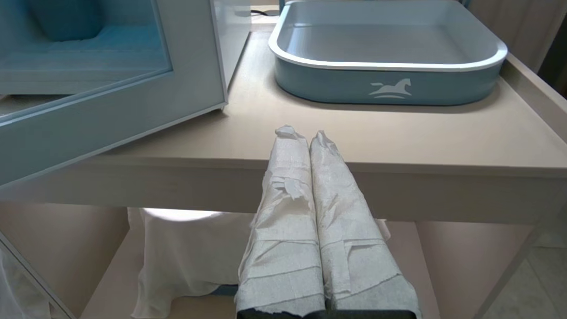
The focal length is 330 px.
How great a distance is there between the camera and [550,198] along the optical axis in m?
0.409

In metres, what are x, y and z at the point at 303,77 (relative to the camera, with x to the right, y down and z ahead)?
(0.028, -0.116, 0.484)

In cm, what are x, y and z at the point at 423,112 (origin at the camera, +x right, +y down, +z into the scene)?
(19.2, -6.5, 46.8)

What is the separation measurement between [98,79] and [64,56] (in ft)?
0.270

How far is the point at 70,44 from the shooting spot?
1.816ft

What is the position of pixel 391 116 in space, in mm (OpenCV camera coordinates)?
(146, -58, 461)

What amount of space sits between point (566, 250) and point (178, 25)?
66.88 inches

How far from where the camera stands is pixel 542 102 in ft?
1.471

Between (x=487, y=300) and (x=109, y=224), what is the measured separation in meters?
0.863

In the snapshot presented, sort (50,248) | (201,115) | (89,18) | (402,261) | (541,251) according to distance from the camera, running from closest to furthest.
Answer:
(201,115)
(89,18)
(50,248)
(402,261)
(541,251)

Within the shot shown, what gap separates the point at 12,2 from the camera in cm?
52.1

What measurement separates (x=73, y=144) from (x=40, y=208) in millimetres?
373

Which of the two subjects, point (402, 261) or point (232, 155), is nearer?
point (232, 155)

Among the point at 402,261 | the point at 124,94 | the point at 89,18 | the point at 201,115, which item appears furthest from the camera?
the point at 402,261

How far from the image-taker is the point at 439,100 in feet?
1.548

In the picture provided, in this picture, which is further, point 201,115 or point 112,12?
point 112,12

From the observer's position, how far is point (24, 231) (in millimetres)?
609

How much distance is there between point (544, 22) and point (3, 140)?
3.977 ft

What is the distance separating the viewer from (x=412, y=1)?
712mm

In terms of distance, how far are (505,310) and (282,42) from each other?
1.252 meters

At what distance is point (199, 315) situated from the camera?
75.6 cm

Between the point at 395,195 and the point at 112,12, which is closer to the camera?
the point at 395,195

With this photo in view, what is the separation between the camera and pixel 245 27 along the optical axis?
2.109 ft
